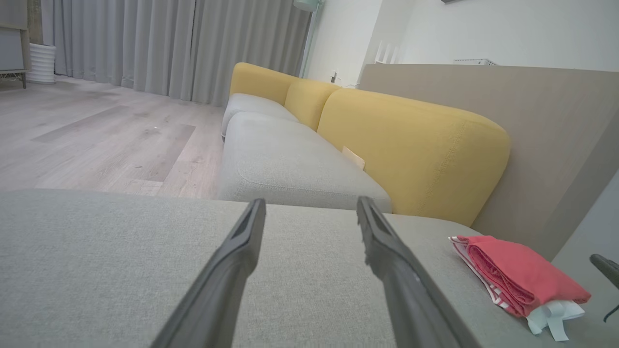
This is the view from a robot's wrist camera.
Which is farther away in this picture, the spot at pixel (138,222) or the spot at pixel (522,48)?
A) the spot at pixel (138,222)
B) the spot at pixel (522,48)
B) the spot at pixel (522,48)
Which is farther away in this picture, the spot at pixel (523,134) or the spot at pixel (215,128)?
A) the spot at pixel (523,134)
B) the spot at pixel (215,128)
B) the spot at pixel (215,128)
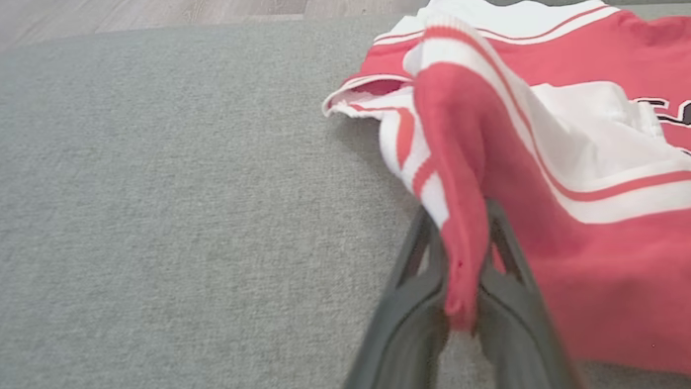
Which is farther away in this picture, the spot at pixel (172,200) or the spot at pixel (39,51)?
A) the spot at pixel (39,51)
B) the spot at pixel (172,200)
A) the spot at pixel (39,51)
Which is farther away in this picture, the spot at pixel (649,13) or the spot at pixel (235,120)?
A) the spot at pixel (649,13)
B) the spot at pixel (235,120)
A) the spot at pixel (649,13)
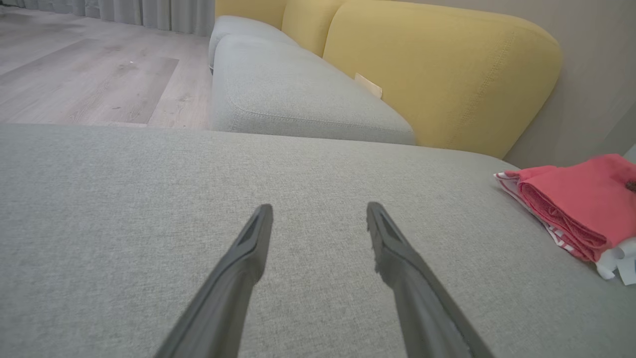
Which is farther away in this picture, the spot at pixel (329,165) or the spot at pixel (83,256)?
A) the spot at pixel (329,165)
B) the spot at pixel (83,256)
A) the spot at pixel (329,165)
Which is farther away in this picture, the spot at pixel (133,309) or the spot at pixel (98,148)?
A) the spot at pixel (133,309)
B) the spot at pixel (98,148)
B) the spot at pixel (98,148)
